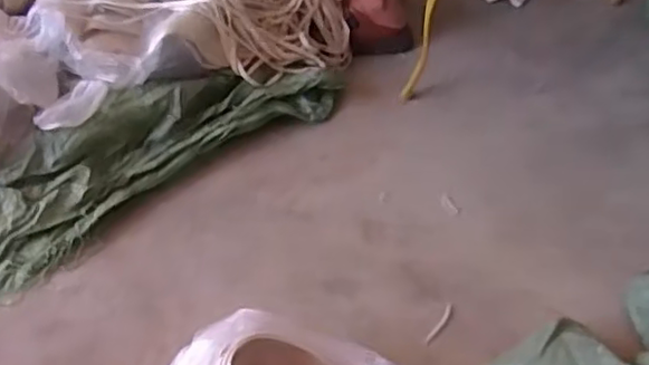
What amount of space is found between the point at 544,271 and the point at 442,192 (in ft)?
0.67

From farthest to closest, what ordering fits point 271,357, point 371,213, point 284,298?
point 371,213 → point 284,298 → point 271,357

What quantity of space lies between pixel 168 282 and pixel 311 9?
60.6 cm

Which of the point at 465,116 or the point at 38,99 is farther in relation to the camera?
the point at 465,116

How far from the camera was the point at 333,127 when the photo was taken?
1.28 meters

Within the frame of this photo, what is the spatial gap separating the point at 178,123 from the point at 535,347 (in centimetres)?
64.9

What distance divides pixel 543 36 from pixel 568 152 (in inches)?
14.11

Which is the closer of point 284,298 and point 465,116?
point 284,298

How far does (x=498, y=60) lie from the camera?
145.5cm

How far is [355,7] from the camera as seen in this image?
1.41 meters

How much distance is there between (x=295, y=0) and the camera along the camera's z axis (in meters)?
1.34

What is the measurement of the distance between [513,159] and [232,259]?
50.1cm

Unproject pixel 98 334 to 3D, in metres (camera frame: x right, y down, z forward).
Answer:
(-0.301, 0.201, 0.957)

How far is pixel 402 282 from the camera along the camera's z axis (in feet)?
3.41

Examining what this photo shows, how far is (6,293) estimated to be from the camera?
3.288ft

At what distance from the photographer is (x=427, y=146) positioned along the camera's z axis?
1.25 metres

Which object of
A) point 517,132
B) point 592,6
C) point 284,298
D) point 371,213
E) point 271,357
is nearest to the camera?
point 271,357

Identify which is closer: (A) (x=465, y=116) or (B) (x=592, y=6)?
(A) (x=465, y=116)

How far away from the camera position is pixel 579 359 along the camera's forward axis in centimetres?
87.1

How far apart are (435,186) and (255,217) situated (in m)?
0.29

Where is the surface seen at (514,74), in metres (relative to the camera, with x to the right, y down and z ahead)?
(0.359, -0.209, 1.425)

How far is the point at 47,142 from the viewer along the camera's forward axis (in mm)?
1130

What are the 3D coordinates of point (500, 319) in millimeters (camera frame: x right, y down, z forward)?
(225, 175, 978)
